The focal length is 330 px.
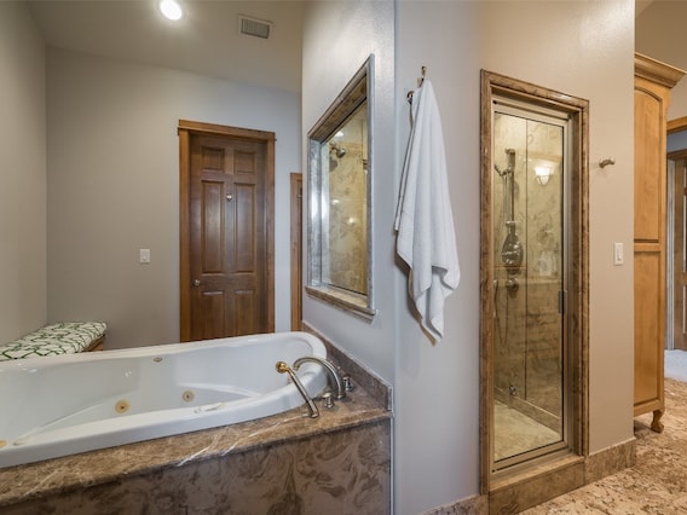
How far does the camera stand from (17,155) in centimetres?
216

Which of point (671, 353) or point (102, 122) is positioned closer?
point (102, 122)

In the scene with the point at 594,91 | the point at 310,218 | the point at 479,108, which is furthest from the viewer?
the point at 310,218

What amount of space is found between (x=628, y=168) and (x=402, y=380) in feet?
5.38

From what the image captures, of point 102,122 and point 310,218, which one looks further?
point 102,122

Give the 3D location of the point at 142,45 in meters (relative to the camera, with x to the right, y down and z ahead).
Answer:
(-1.54, -1.63, 2.60)

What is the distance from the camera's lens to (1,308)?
78.7 inches

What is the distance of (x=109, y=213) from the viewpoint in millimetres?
2741

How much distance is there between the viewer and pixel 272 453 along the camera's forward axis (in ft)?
3.47

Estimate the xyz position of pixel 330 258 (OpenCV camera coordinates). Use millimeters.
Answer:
(-76, 4, 2098)

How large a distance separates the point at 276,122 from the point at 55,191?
1.87 metres

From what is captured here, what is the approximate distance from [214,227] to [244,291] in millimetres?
673

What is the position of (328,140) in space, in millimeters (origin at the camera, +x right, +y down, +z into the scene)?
(-91, -739, 2102)

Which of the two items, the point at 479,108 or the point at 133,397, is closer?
the point at 479,108

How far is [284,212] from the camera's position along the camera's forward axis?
330 cm

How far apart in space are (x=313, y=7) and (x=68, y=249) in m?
2.51

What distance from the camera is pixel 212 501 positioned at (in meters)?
1.00

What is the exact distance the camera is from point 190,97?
2.96m

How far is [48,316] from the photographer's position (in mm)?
2583

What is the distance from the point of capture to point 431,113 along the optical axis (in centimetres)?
115

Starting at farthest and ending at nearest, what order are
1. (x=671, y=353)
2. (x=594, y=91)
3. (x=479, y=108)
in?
(x=671, y=353), (x=594, y=91), (x=479, y=108)

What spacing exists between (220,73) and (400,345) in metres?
2.93

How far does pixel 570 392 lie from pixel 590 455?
1.00 feet
